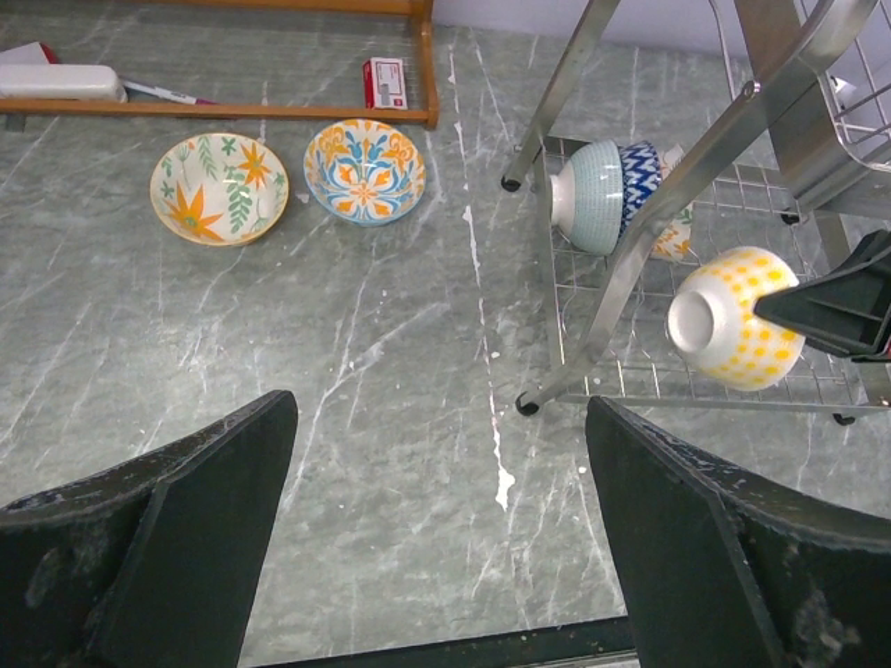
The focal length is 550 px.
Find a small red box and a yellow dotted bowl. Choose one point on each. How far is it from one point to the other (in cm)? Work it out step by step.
Small red box: at (384, 75), depth ≈ 61.8 cm
Yellow dotted bowl: at (716, 333), depth ≈ 42.3 cm
Offset across the image ≈ 40.7 cm
Depth offset = 61.8 - 42.3 = 19.5 cm
Total distance = sqrt(offset across the image^2 + depth offset^2) = sqrt(40.7^2 + 19.5^2) = 45.1 cm
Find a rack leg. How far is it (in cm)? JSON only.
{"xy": [554, 103], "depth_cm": 52.4}
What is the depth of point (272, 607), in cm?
44.5
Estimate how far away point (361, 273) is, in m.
0.559
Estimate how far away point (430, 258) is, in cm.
58.2
